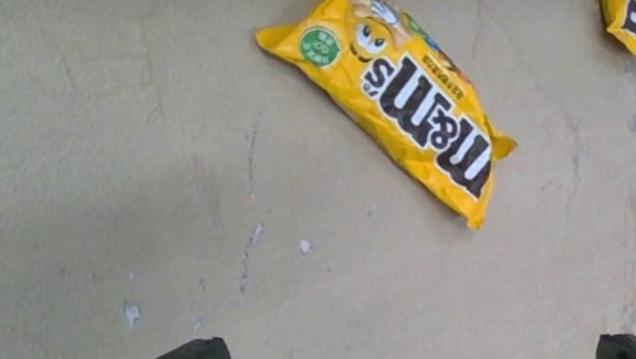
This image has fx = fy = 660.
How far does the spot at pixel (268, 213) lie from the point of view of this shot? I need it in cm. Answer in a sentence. The spot at pixel (268, 213) is at a depth of 26.6 centimeters.
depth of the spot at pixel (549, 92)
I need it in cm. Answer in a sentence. From where the picture was taken, the spot at pixel (549, 92) is about 36.8 centimeters away.
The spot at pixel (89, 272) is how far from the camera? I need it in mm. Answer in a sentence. Along the camera's viewing axis, the spot at pixel (89, 272) is 231 millimeters out.
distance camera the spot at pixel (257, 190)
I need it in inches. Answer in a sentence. The spot at pixel (257, 190) lies at roughly 10.5 inches from the camera.
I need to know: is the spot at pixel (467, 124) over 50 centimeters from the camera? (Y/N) N.
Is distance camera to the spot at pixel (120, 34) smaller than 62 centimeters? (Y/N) Y.
